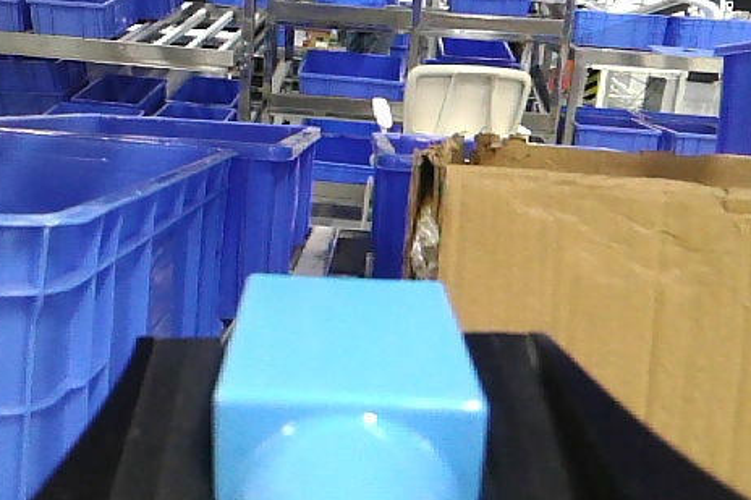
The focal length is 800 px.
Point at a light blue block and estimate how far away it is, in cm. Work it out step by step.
Location: (350, 416)
Edge pixels: (216, 432), (484, 432)
Apparent size = 484 - 216 = 268 px
Real size ~ 2.9 cm
Distance = focal length * real size / apparent size = 800 * 2.9 / 268 = 8.7 cm
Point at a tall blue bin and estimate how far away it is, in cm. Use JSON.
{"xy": [267, 194], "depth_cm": 75.7}
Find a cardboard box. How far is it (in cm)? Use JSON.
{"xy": [691, 279], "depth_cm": 39.9}
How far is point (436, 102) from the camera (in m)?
2.659
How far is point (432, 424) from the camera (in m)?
0.086
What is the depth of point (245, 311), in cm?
10.2
